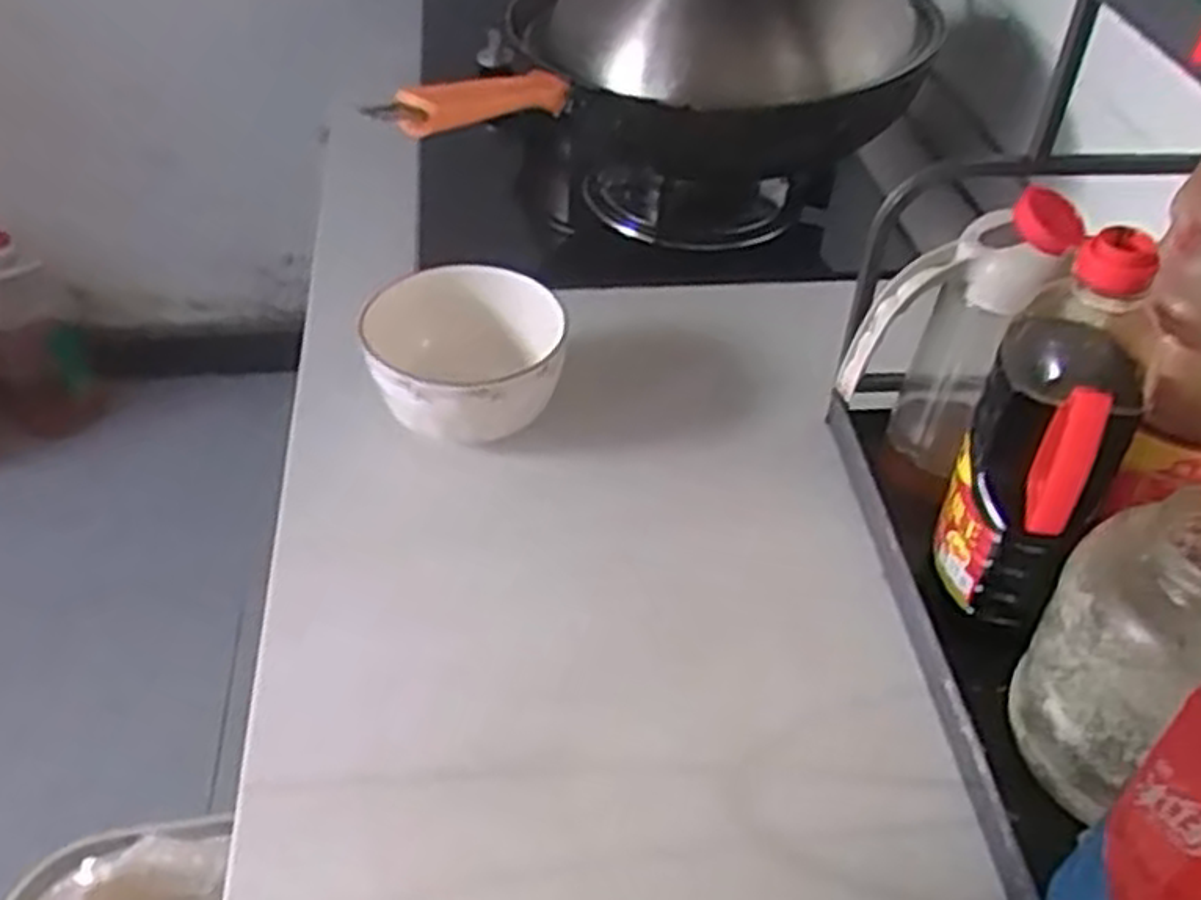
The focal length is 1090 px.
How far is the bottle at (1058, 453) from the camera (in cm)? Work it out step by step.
Edges: (1132, 226), (981, 621)
Physical size ~ 22.1 cm
Apparent size = sqrt((1132 - 981)**2 + (621 - 226)**2) = 423 px
Depth = focal length * physical size / apparent size = 1090 * 22.1 / 423 = 56.9 cm
